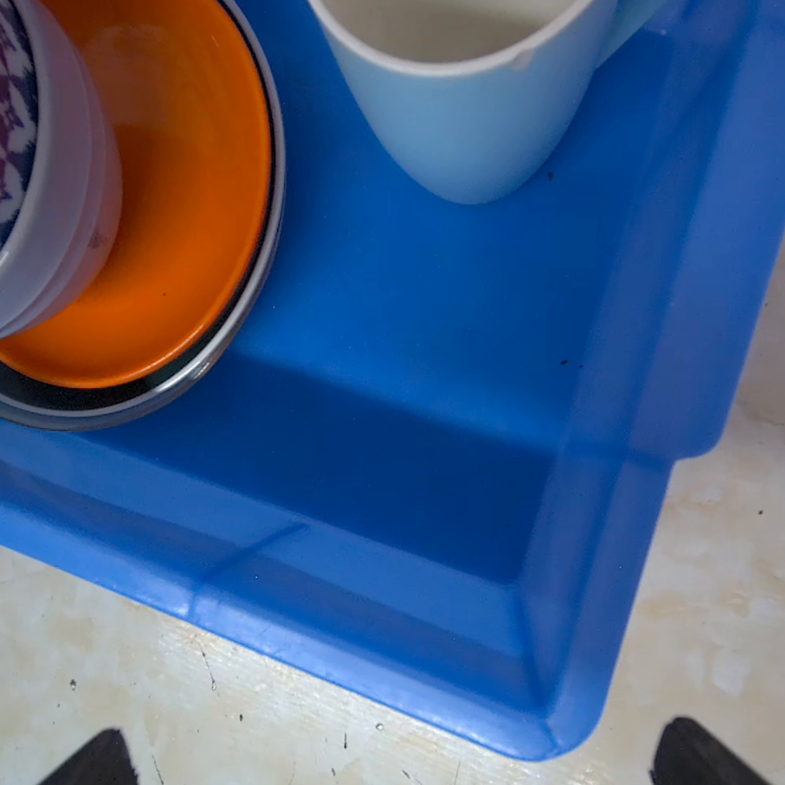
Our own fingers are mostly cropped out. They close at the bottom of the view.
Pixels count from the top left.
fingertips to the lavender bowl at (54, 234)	16.4 centimetres
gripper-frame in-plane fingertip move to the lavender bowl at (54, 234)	10.0 centimetres left, then 6.7 centimetres up
